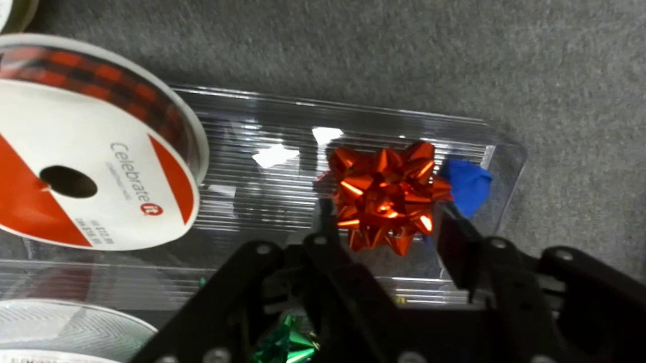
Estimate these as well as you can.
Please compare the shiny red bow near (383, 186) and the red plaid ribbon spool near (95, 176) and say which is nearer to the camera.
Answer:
The red plaid ribbon spool is closest.
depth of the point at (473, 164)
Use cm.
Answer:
Around 20.6 centimetres.
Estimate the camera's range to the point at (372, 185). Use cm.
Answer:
It's roughly 17.4 centimetres from the lens.
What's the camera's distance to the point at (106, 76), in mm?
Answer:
About 123 millimetres.
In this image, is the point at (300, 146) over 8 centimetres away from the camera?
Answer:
Yes.
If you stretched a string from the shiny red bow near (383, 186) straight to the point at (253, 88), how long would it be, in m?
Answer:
About 0.079 metres apart.
